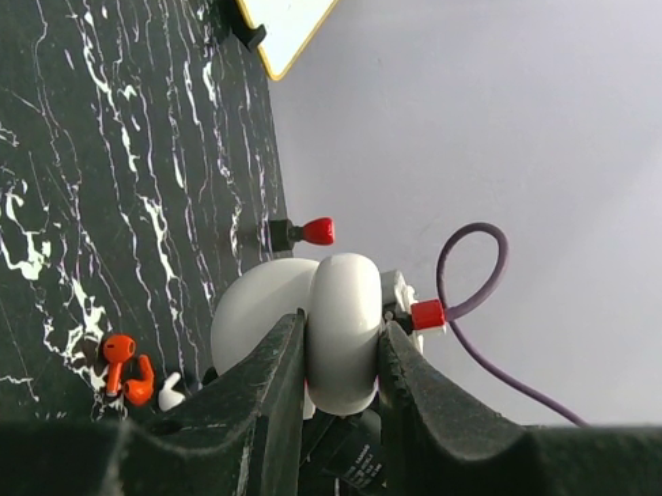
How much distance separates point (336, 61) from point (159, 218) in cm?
46.7

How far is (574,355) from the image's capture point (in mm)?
800

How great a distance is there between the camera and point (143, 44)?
1.247ft

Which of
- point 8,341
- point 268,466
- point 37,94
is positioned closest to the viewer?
point 268,466

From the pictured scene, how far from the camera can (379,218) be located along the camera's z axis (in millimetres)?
799

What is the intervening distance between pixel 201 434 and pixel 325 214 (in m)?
0.741

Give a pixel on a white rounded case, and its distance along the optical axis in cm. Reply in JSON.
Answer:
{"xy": [345, 333], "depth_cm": 13.5}

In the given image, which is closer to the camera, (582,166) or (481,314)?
(582,166)

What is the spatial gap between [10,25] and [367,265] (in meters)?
0.216

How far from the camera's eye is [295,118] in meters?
0.781

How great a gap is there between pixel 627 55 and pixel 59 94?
2.301 feet

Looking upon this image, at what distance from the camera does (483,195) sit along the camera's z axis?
0.769 metres

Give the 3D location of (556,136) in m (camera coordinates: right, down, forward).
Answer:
(0.314, -0.155, 0.734)

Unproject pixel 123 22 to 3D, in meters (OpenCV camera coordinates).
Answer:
(-0.136, -0.148, 0.355)

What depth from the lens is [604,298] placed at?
0.773m

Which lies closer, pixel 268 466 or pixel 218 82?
pixel 268 466

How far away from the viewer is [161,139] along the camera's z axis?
0.394 m

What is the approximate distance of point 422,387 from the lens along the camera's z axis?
0.091m
